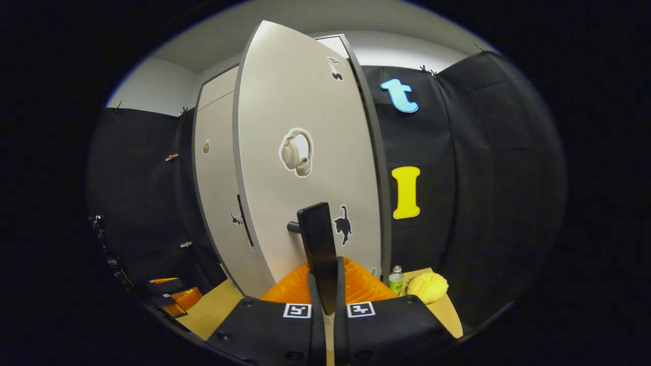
Question: Compute the depth of the spot at 271,96 in camera coordinates. Tell me briefly.
Answer: I'd say 136 millimetres.

Question: Guess how far the spot at 311,239 is from the lens. Tell me briefly.
Answer: It's 118 millimetres away.

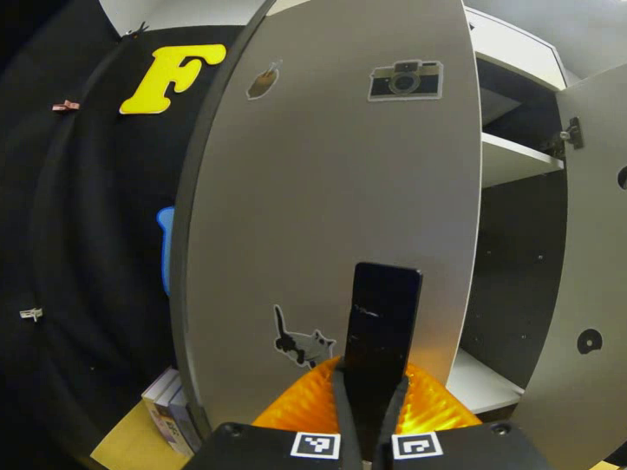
Question: Compute the depth of the spot at 210,412 in camera coordinates. Tell me briefly.
Answer: I'd say 190 millimetres.

Question: Guess how far the spot at 244,140 is from the lens. Tell me briefly.
Answer: It's 189 millimetres away.

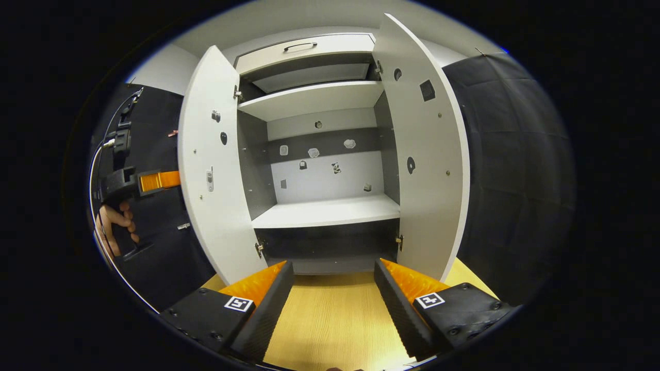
Question: Compute the depth of the spot at 340,133 in camera coordinates. Tell me briefly.
Answer: I'd say 656 millimetres.

Question: Guess how far the spot at 253,280 is from the lens. Tell me briefly.
Answer: It's 102 millimetres away.

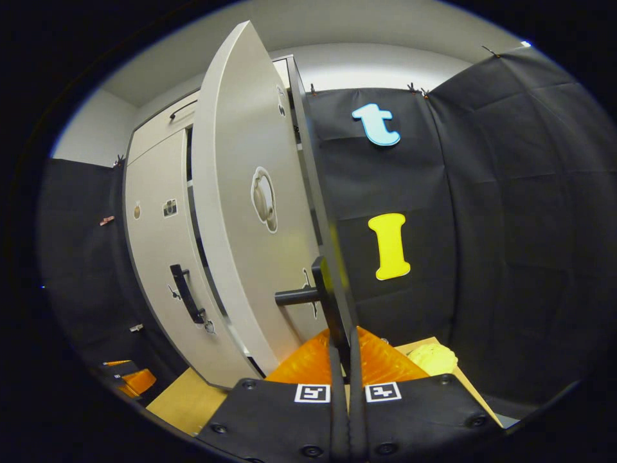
Question: Compute the depth of the spot at 373,325 in camera coordinates. Tell me briefly.
Answer: I'd say 783 millimetres.

Question: Guess how far the spot at 254,301 is from the lens. Tell me briefly.
Answer: It's 89 millimetres away.

